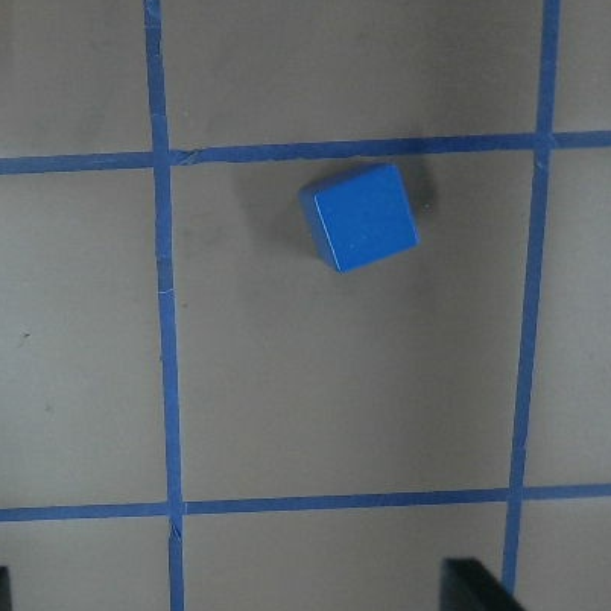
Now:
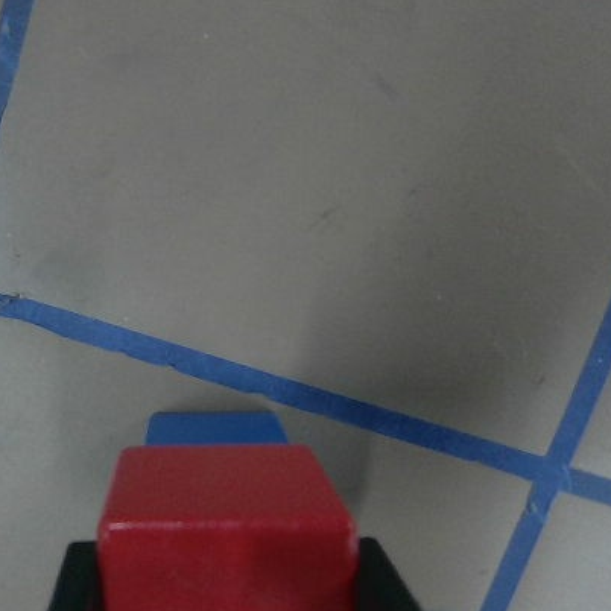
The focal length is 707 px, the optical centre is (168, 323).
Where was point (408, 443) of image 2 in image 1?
[452, 152]
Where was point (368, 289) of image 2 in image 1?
[400, 69]
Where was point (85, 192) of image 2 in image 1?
[221, 72]
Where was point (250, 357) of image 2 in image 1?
[344, 135]
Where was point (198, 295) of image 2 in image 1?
[303, 109]
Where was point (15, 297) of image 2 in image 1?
[200, 149]
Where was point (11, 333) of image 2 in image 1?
[204, 171]
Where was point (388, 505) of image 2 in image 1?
[453, 194]
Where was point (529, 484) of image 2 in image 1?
[531, 151]
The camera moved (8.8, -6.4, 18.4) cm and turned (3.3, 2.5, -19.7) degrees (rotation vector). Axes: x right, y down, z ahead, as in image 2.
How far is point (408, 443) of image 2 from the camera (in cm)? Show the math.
In image 1: (452, 152)
Lens distortion: small
Without the rotation = (452, 152) rotated by (-3.3, -2.5, 19.7) degrees = (448, 294)
Parallax in y = 294 - 443 = -149 px
Pixels from centre = 294 - 323 = -29 px
Depth = (focal length * move down - pixels from centre * move ahead) / parallax = (707 * (-6.4) - (-29) * 18.4) / (-149) = (-4524.8 - (-533.6)) / (-149) = -3991.2 / (-149) = 26.8 cm
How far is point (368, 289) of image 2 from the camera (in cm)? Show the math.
In image 1: (400, 69)
Lens distortion: small
Without the rotation = (400, 69) rotated by (-3.3, -2.5, 19.7) degrees = (426, 201)
Parallax in y = 201 - 289 = -88 px
Pixels from centre = 201 - 323 = -122 px
Depth = (focal length * move down - pixels from centre * move ahead) / parallax = (707 * (-6.4) - (-122) * 18.4) / (-88) = (-4524.8 - (-2244.8)) / (-88) = -2280 / (-88) = 25.9 cm
